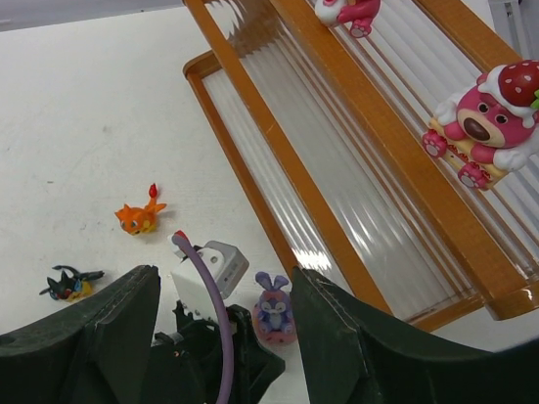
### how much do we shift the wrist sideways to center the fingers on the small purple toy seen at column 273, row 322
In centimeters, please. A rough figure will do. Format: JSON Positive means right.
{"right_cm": 6}

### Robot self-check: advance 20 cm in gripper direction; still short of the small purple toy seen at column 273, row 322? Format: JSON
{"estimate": false}

